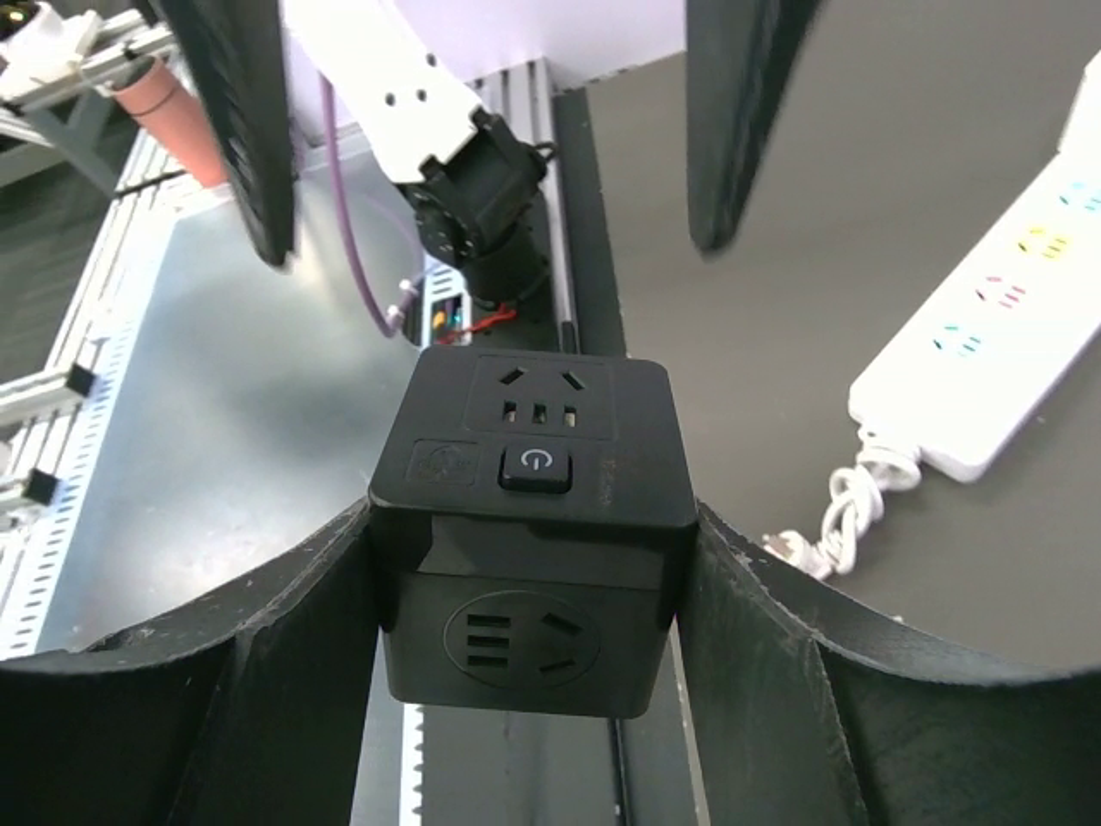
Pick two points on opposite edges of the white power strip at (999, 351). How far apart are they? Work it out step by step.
Physical span ~ 8.1 cm
Edge pixels: (929, 299), (1050, 389)
Span in pixels = sqrt((1050 - 929)**2 + (389 - 299)**2) = 151 px
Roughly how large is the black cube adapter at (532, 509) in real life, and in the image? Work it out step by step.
Physical span ~ 7.9 cm
Edge pixels: (518, 709), (544, 354)
Span in pixels = sqrt((544 - 518)**2 + (709 - 354)**2) = 356 px
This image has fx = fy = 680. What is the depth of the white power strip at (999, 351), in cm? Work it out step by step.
Distance = focal length * physical span / span in pixels = 680 * 8.1 / 151 = 36.5 cm
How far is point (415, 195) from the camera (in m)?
0.44
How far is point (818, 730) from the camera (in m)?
0.07
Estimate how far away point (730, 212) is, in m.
0.13
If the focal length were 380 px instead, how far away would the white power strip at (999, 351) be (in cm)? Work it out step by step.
Distance = focal length * physical span / span in pixels = 380 * 8.1 / 151 = 20.4 cm
